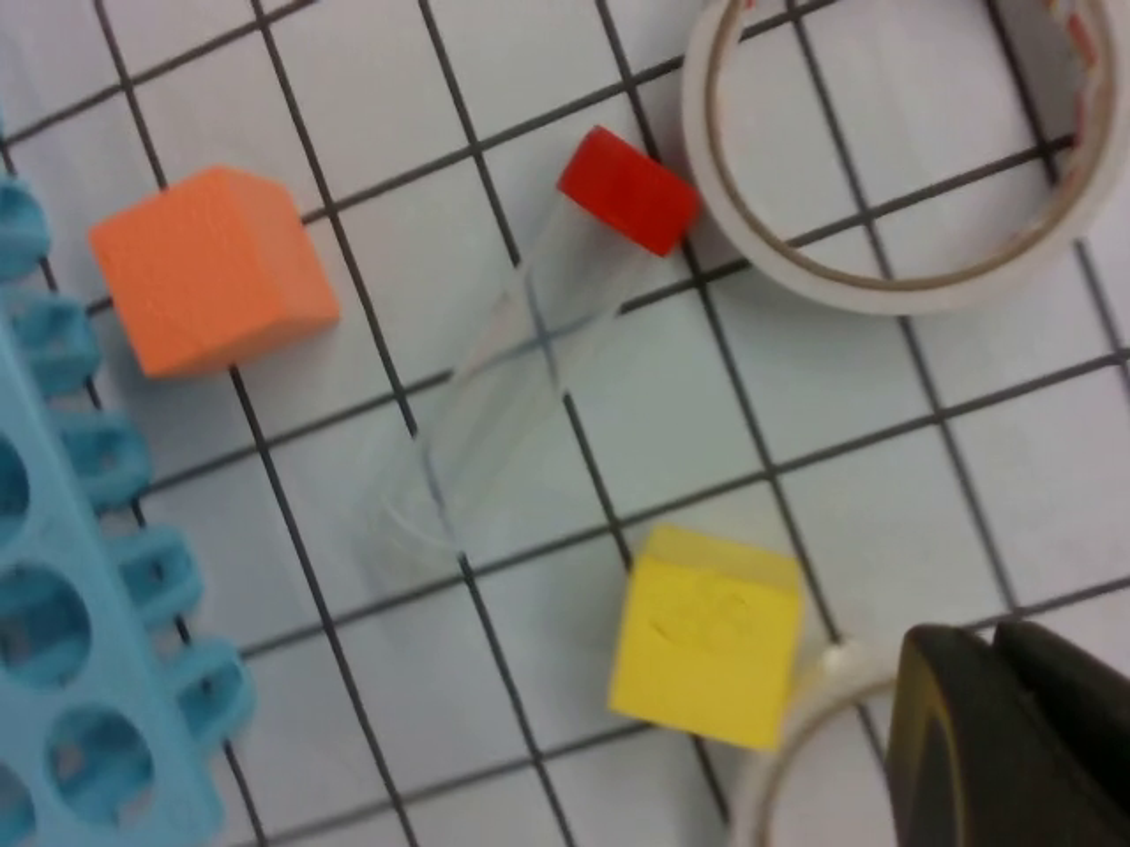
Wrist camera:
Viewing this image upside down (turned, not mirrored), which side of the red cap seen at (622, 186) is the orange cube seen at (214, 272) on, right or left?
right
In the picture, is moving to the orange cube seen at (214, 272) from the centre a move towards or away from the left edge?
towards
